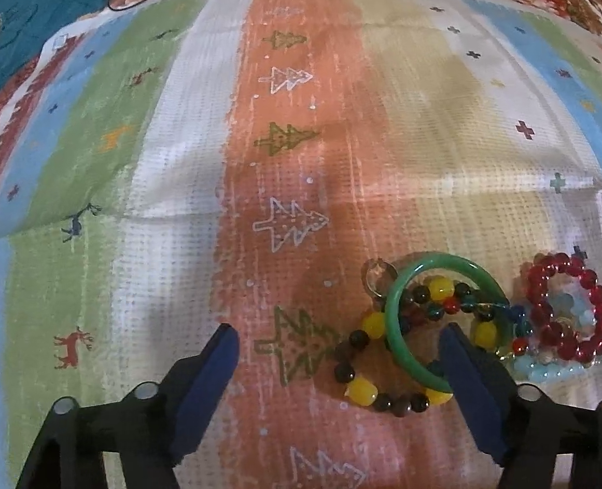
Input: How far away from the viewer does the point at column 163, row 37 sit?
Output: Estimated at 282 mm.
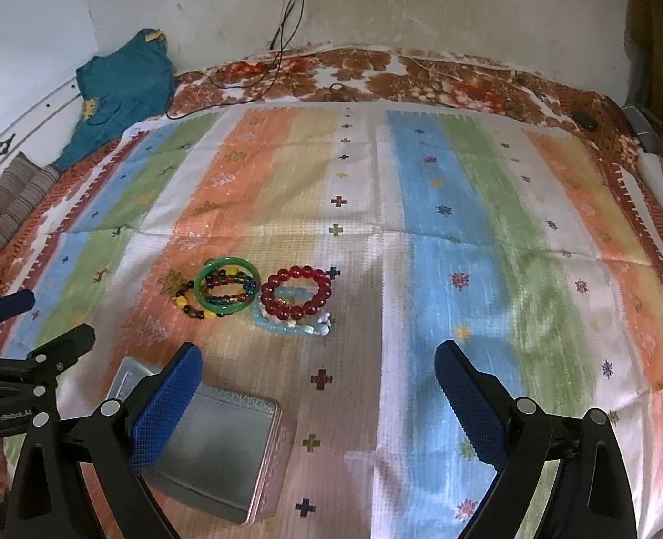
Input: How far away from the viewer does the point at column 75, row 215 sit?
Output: Estimated at 426 mm.
